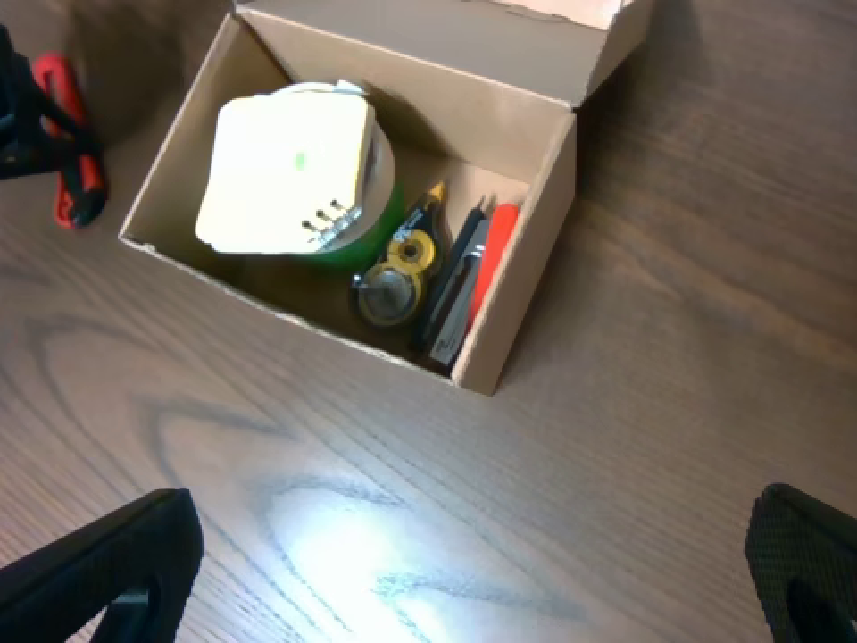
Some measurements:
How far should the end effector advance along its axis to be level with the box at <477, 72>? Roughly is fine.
0.22m
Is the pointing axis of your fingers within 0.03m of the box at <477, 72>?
no
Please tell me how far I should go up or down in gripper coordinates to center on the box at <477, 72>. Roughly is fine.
0.06m up
